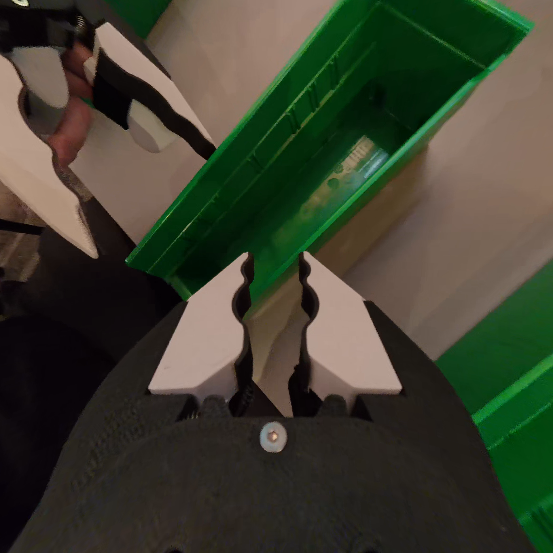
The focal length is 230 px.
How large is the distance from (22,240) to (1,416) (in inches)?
70.69

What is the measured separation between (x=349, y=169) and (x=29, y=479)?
1.423 feet

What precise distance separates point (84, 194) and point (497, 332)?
1.758m

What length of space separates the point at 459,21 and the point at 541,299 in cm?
18.4

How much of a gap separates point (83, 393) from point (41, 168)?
29.6 cm

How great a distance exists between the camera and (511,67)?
206 millimetres

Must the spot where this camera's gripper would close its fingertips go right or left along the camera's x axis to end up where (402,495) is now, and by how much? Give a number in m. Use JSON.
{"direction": "right", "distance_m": 0.022}

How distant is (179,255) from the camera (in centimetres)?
22.0

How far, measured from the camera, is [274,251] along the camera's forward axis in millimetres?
258

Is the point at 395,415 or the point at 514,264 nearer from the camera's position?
the point at 395,415

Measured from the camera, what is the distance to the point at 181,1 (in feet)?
1.016

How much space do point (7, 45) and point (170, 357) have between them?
0.560ft

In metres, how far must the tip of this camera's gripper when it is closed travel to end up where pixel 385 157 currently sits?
0.165

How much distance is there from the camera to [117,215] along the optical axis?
0.333 m

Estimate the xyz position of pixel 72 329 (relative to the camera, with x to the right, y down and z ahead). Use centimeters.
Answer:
(-30.4, 7.9, 34.5)

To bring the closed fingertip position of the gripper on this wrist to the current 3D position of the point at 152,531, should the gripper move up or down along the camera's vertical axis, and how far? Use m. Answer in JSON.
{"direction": "down", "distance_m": 0.056}

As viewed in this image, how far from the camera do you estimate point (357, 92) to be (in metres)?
0.210

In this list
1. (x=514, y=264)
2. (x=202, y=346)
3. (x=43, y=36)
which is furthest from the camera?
(x=514, y=264)

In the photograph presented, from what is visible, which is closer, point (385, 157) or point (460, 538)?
point (460, 538)

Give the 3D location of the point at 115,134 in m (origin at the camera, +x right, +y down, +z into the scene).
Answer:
(-0.235, -0.207, 0.338)

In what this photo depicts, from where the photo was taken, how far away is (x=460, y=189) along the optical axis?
0.216 metres

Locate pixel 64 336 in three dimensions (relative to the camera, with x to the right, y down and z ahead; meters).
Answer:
(-0.301, 0.085, 0.329)

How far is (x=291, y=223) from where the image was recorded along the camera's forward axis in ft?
0.827

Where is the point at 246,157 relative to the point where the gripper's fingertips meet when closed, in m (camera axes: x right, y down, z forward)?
(-0.024, -0.081, 0.033)

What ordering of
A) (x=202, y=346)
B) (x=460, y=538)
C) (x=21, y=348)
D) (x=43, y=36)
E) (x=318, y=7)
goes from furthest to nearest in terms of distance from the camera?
(x=21, y=348)
(x=318, y=7)
(x=43, y=36)
(x=202, y=346)
(x=460, y=538)

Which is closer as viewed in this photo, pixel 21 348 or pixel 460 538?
pixel 460 538

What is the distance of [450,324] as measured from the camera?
8.50 inches
